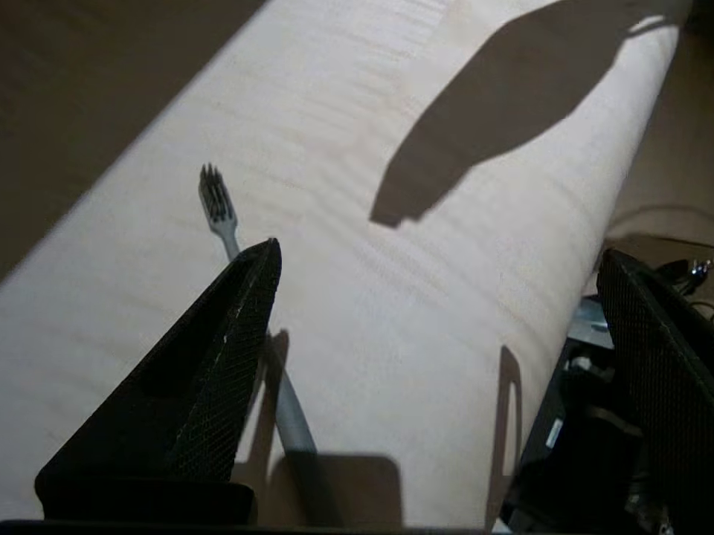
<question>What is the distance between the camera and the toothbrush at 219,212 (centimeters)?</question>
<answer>Roughly 20.2 centimeters.</answer>
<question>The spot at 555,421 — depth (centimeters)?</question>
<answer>Maybe 69.3 centimeters.</answer>
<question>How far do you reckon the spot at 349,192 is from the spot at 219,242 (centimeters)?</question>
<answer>It's about 5.9 centimeters.</answer>
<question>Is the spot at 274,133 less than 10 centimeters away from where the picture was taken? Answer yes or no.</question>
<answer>No.</answer>
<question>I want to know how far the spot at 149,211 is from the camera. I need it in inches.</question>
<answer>Close to 8.2 inches.</answer>
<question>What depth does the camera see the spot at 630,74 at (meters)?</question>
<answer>Looks like 0.254 meters.</answer>
